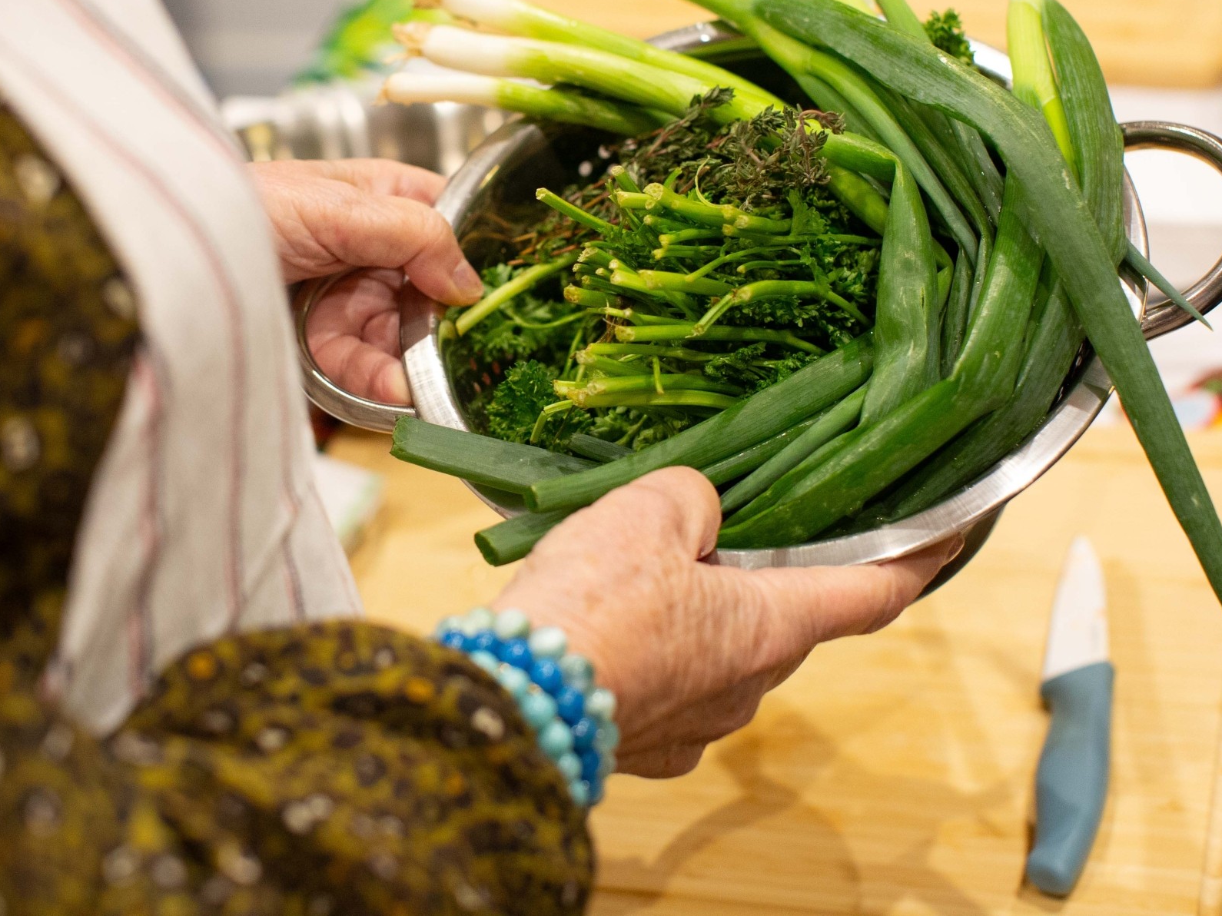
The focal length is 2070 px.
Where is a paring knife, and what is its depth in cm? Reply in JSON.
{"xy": [1074, 726], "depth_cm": 83.2}
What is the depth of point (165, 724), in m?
0.59
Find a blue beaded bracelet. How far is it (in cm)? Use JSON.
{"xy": [545, 691], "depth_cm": 62.4}
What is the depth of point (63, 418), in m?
0.54
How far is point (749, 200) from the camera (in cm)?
75.3
